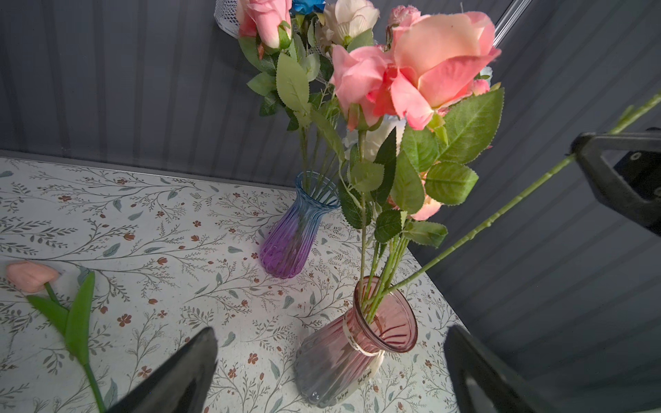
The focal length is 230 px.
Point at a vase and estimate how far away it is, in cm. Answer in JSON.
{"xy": [341, 355], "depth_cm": 32.7}
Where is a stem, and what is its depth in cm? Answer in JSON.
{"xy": [86, 366], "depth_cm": 29.1}
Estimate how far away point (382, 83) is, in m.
0.162
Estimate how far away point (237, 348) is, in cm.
38.6
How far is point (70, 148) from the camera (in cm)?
48.8
